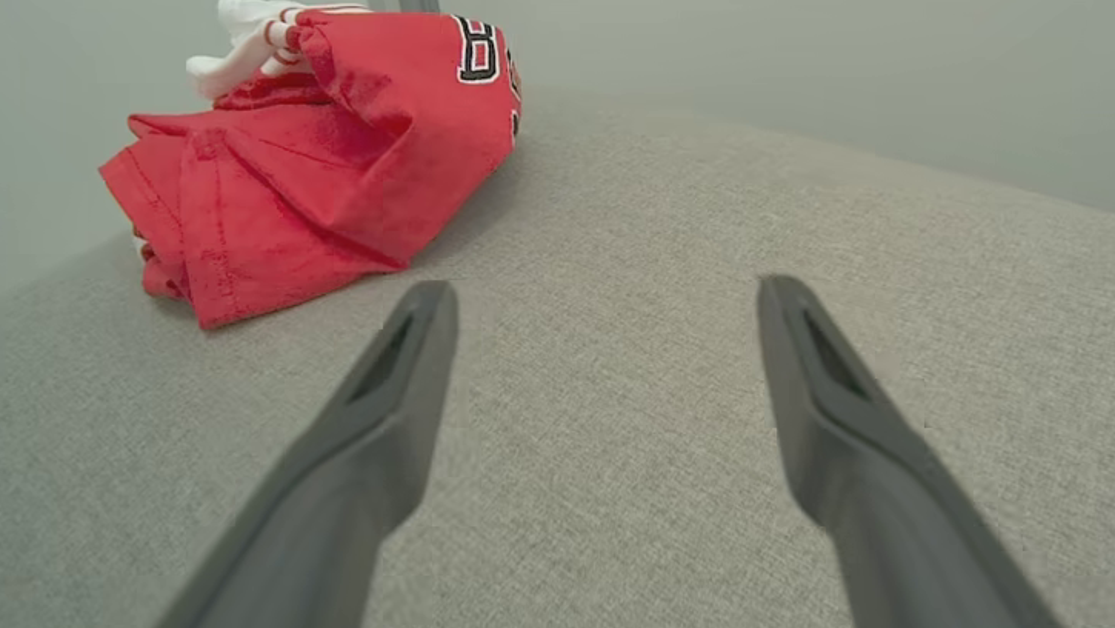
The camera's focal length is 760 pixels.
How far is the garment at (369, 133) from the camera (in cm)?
38.7
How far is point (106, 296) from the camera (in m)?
0.40
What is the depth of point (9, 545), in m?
0.28
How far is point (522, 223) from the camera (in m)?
0.41
